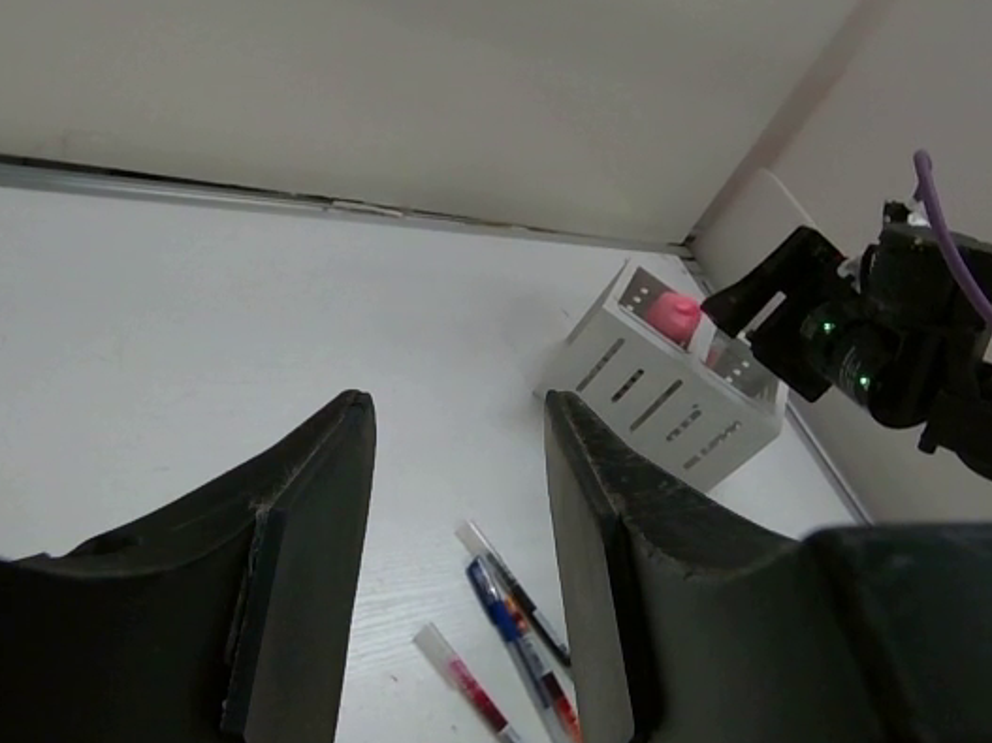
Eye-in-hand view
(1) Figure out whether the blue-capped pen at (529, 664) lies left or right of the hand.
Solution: right
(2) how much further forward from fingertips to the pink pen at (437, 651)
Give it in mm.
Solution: ~59mm
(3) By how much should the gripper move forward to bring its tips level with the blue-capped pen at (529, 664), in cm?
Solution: ~5.7cm
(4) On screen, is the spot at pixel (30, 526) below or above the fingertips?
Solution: below
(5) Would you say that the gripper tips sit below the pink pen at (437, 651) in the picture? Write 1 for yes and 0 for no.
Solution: 0
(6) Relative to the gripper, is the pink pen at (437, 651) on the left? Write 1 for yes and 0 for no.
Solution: 1
